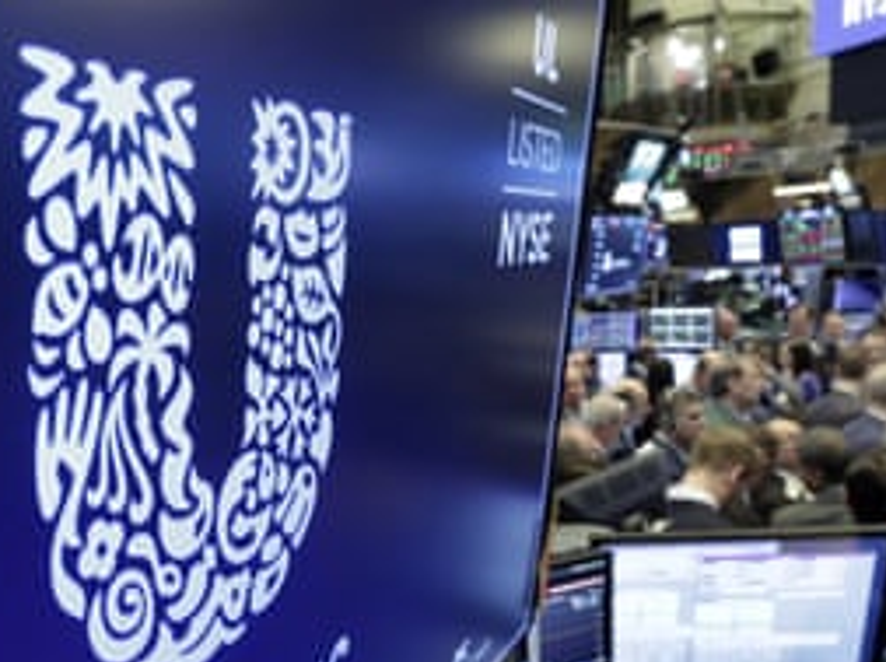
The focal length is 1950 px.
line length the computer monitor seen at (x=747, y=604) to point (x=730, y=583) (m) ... 0.05
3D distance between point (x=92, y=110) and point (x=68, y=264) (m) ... 0.13
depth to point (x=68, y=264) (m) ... 1.63
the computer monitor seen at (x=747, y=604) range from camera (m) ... 3.46
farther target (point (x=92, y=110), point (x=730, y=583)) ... point (x=730, y=583)
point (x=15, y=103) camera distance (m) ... 1.59
